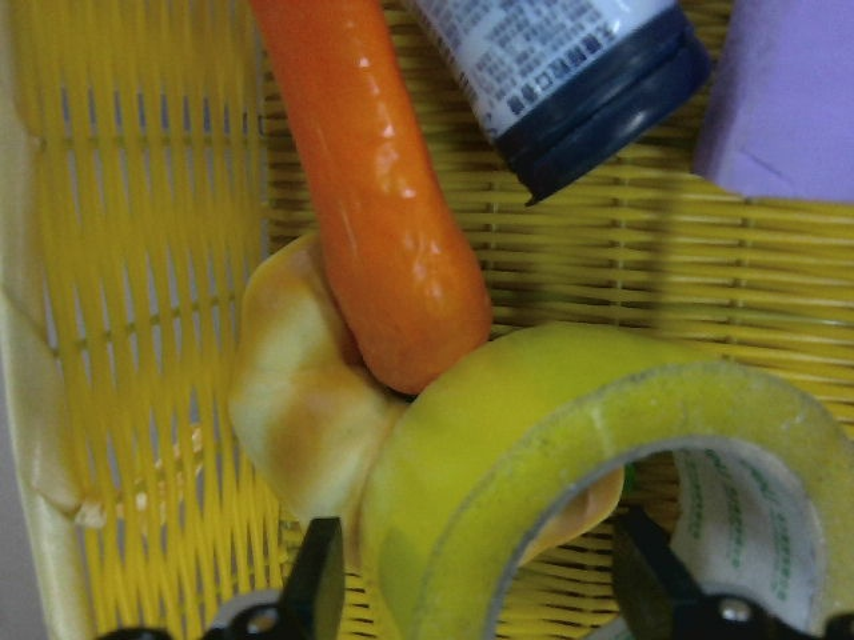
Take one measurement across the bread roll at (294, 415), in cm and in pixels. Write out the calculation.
Real size ≈ 4.1 cm
Endpoints: (241, 445), (369, 375)
Size in pixels = sqrt((369 - 241)^2 + (445 - 375)^2) = 146 px
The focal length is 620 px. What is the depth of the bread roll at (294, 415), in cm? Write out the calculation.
Distance from the camera = focal length * real size / size in pixels = 620 * 4.1 / 146 = 17.4 cm
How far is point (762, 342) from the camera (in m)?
0.170
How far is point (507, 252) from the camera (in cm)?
17.6
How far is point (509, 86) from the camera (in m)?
0.126
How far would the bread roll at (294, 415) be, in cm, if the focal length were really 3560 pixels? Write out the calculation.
Distance from the camera = focal length * real size / size in pixels = 3560 * 4.1 / 146 = 100.0 cm
